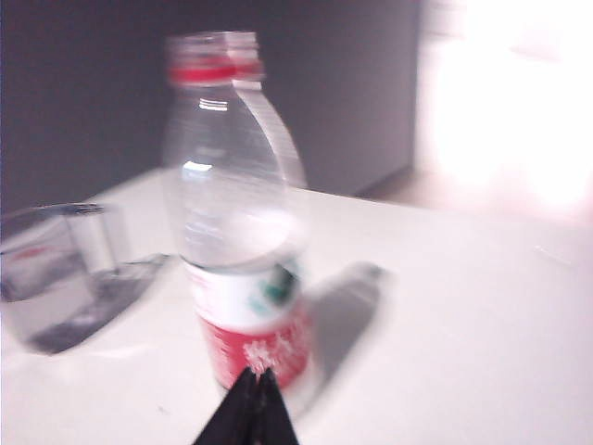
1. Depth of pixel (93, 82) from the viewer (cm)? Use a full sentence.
From where the picture was taken, pixel (93, 82) is about 108.3cm away.
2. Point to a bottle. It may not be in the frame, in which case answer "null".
(237, 212)
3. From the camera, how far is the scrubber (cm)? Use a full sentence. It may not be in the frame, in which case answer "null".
null
